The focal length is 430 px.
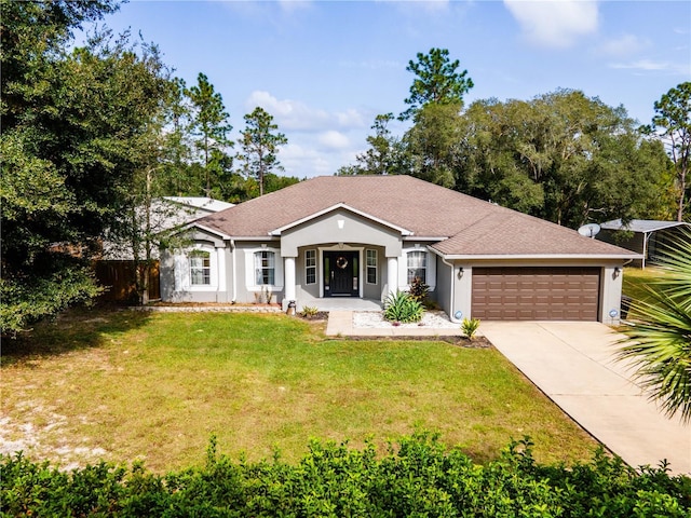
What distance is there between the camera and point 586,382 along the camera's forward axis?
33.2 ft

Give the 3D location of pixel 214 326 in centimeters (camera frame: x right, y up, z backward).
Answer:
(-453, -233, -1485)

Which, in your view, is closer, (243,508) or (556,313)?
(243,508)

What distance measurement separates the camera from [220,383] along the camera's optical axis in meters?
9.90

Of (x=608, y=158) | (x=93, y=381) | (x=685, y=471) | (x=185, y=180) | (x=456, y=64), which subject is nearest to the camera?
(x=685, y=471)

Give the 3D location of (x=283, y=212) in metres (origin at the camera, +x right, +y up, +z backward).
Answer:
(-2.87, 2.17, -19.84)

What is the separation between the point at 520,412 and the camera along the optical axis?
28.1 feet

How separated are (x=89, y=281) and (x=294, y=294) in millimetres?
7767

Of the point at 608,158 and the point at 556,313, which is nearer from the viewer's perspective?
the point at 556,313

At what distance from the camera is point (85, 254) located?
12102 millimetres

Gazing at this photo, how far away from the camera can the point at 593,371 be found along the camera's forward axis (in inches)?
427

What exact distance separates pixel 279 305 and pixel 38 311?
9432mm

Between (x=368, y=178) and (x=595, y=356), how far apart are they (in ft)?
46.7

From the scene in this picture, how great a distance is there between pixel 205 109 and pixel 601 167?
1379 inches

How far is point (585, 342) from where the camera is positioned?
1328cm

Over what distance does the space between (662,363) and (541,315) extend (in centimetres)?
1233

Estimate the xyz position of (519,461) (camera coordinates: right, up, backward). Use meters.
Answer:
(1.85, -2.15, -4.57)

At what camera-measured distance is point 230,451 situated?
691 centimetres

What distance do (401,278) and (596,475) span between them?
13821 millimetres

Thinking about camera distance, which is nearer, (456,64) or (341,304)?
(341,304)

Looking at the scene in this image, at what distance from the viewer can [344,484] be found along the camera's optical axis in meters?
4.07

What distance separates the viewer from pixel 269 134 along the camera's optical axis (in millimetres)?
48312

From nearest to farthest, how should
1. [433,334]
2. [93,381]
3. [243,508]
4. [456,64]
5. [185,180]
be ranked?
[243,508], [93,381], [433,334], [185,180], [456,64]
